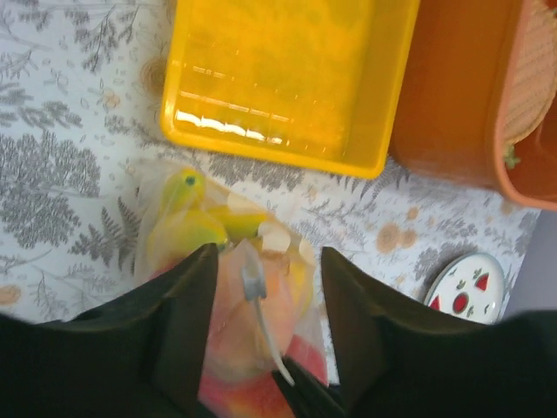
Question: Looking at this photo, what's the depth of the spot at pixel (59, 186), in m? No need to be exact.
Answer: 0.31 m.

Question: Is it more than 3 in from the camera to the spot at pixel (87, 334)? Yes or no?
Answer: No.

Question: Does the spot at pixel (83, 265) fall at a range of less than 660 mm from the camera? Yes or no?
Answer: Yes.

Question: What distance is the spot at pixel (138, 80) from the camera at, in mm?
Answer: 323 mm.

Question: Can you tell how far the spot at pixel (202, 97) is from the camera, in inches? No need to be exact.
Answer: 14 in.

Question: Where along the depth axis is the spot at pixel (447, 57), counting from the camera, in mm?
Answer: 360 mm.

